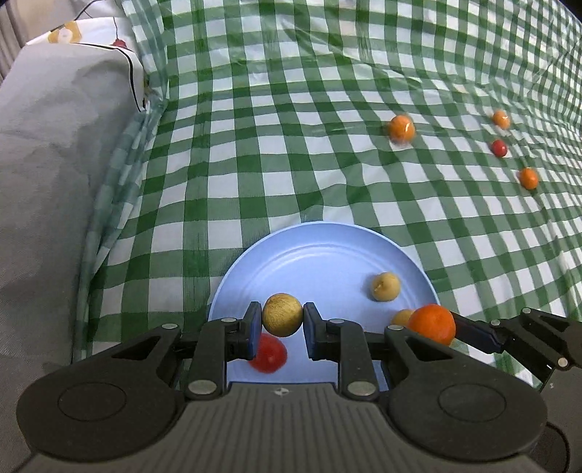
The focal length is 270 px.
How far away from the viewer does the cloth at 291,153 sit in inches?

12.2in

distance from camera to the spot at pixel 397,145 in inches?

12.9in

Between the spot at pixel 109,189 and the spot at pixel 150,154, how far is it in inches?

3.3in

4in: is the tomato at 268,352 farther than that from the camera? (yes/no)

yes

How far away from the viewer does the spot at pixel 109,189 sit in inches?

10.0in

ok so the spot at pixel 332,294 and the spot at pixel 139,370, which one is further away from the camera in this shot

the spot at pixel 332,294

